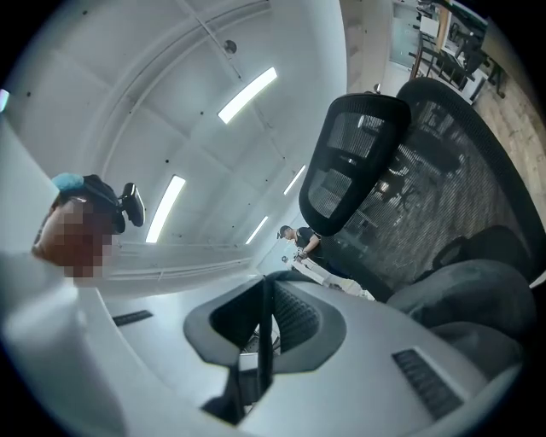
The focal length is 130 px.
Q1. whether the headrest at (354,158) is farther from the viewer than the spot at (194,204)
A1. no

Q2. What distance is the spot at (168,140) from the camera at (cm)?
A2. ~170.5 centimetres

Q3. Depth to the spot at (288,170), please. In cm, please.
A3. ~511.0 centimetres

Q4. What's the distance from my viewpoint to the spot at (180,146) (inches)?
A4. ~76.6 inches

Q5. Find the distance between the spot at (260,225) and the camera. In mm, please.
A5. ~4499 millimetres

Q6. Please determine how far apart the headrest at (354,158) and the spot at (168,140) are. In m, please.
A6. ~2.751 metres

